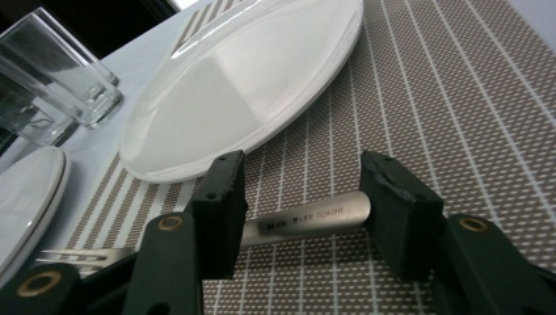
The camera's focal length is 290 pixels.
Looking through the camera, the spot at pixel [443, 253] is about 6.6 cm away.
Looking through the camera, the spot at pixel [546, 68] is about 10.8 cm away.
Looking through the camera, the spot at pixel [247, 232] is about 9.7 cm away.
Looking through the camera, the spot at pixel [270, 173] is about 14.7 cm away.
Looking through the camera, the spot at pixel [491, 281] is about 5.0 cm away.
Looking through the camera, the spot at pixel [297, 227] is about 8.8 cm away.
